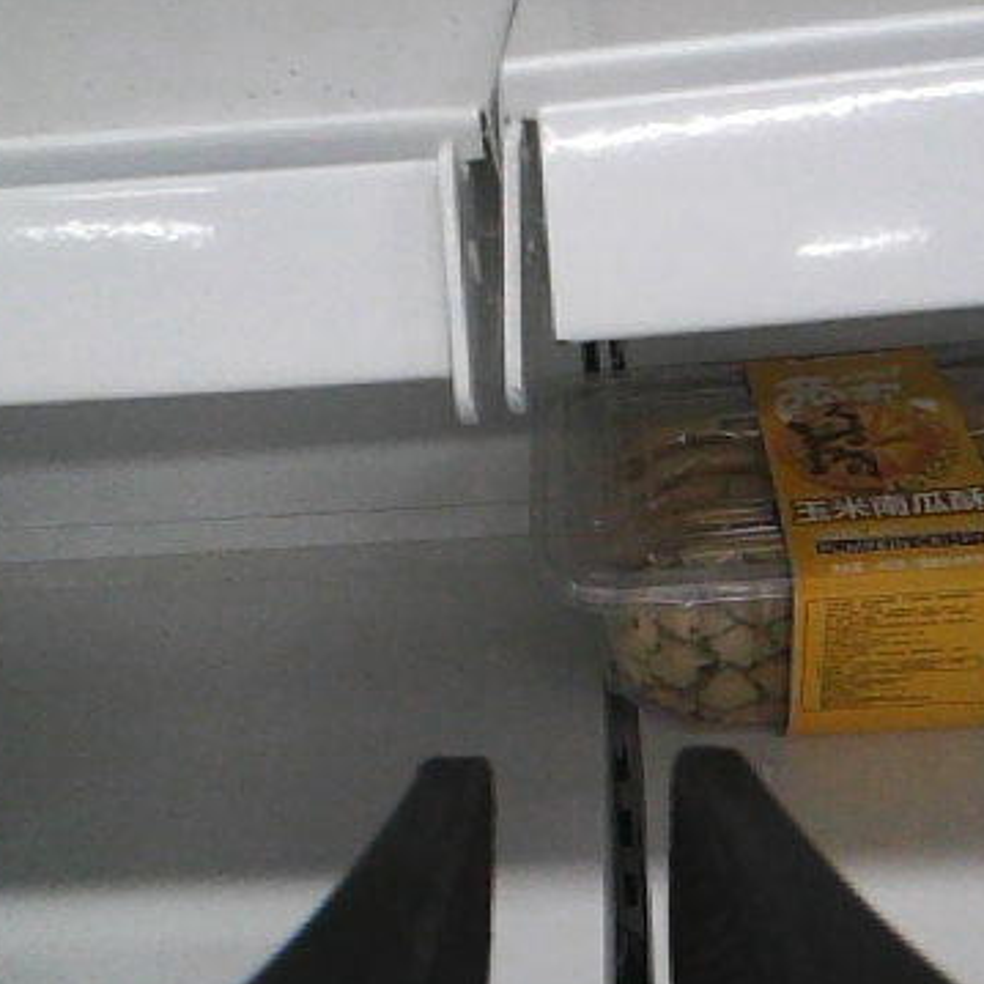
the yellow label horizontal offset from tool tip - Right: 10.8 cm.
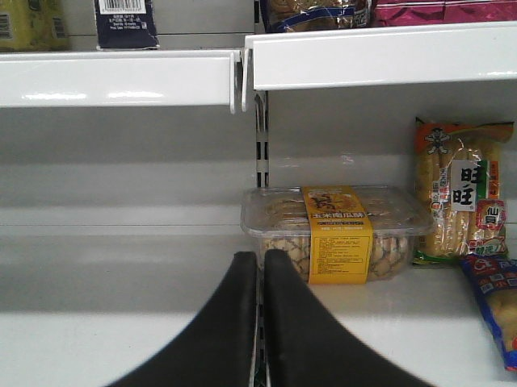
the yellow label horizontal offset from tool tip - Right: 9.5 cm.
